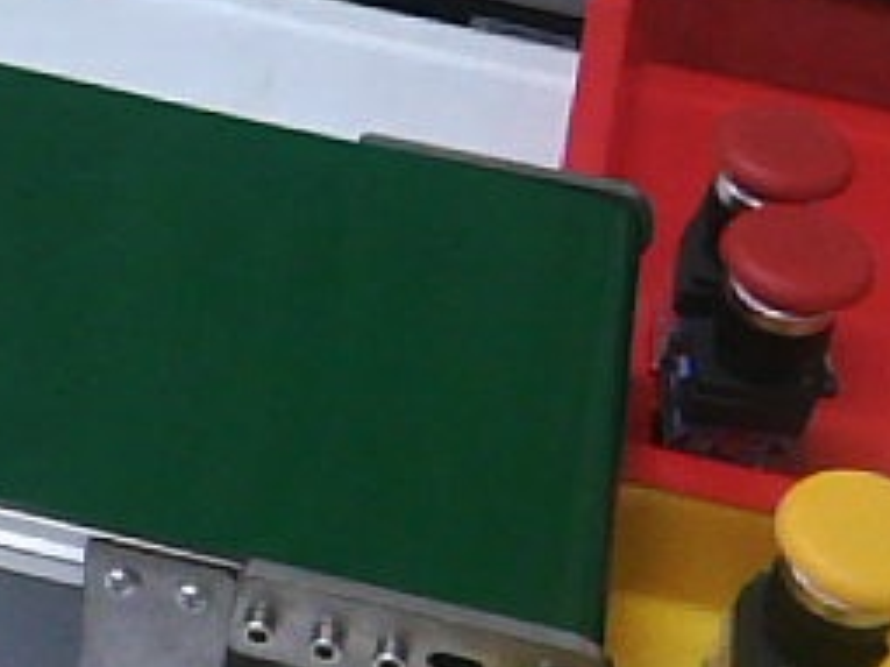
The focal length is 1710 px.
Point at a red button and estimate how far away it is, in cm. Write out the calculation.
Pixel: (776, 151)
Endpoints: (720, 155), (849, 155)
Apparent span = 849 - 720 = 129 px
Real span ~ 3.4 cm
Distance = focal length * real span / apparent span = 1710 * 3.4 / 129 = 45.1 cm
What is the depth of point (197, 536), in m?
0.362
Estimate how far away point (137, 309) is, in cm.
40.5
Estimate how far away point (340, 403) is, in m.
0.391
